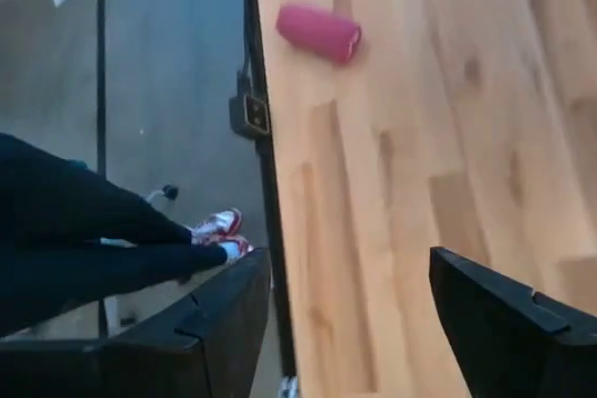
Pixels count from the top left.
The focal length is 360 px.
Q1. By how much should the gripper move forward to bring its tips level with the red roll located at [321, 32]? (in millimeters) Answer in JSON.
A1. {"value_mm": 376}

